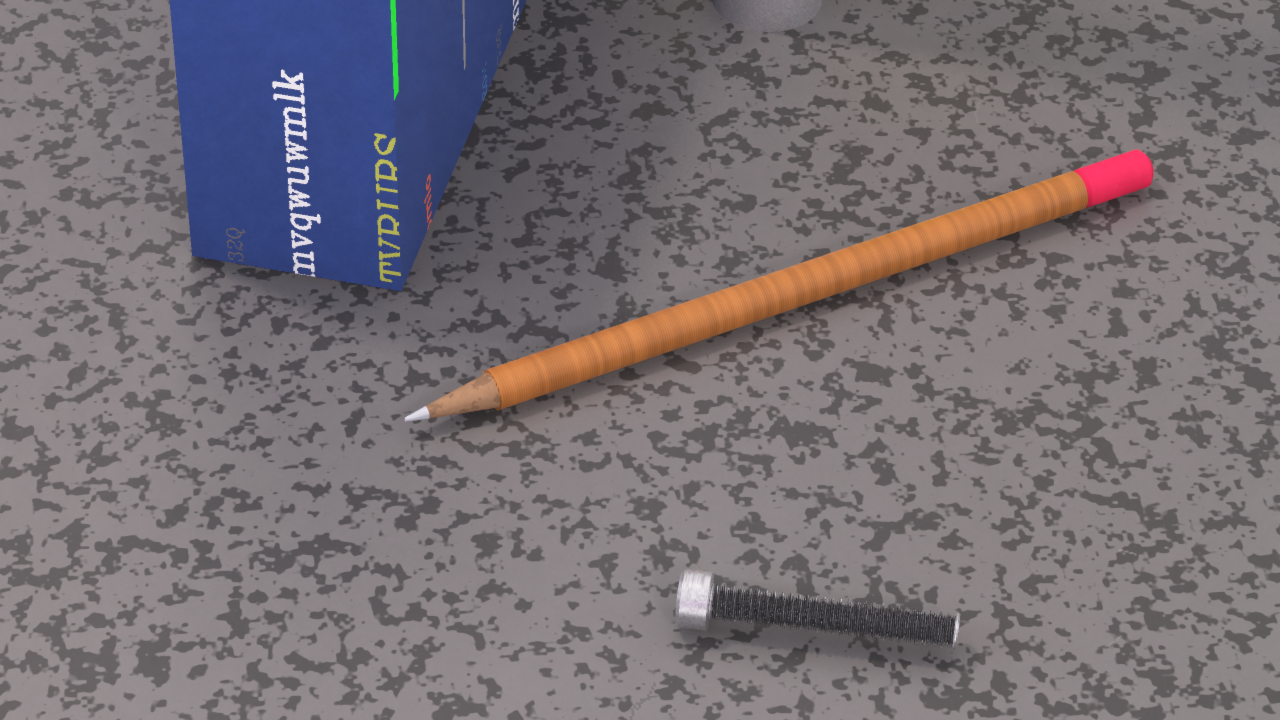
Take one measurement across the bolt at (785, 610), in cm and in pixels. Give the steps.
Actual span ≈ 4.4 cm
Edges: (677, 597), (957, 632)
Apparent span = √((957 − 677)² + (632 − 597)²) = 282 px
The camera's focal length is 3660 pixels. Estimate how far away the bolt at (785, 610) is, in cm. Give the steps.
Distance = focal length × actual span / apparent span = 3660 × 4.4 / 282 = 57.1 cm
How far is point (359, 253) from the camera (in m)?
0.630
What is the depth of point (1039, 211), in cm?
64.5
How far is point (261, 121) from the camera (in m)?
0.615
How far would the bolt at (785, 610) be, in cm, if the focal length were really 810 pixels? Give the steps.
Distance = focal length × actual span / apparent span = 810 × 4.4 / 282 = 12.6 cm
